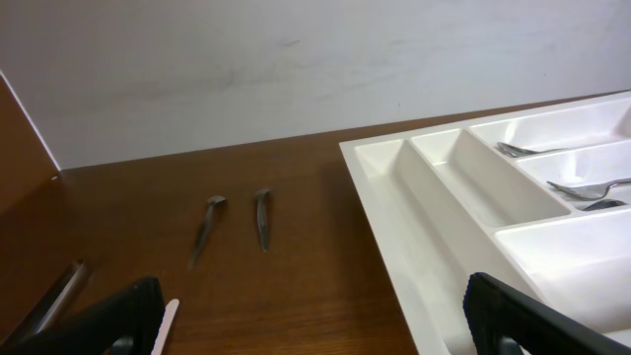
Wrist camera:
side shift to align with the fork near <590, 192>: 309mm to the right.
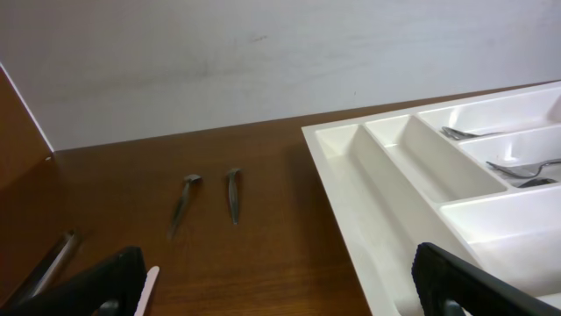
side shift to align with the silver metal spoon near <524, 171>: 309mm to the right.
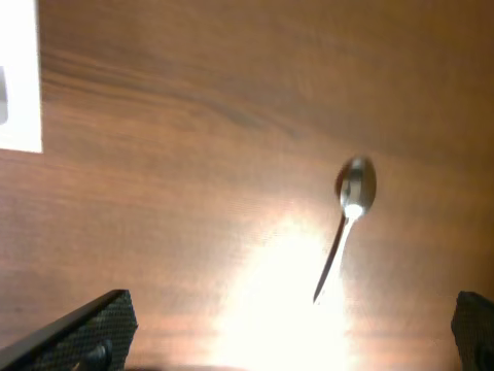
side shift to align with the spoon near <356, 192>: 69mm to the right.
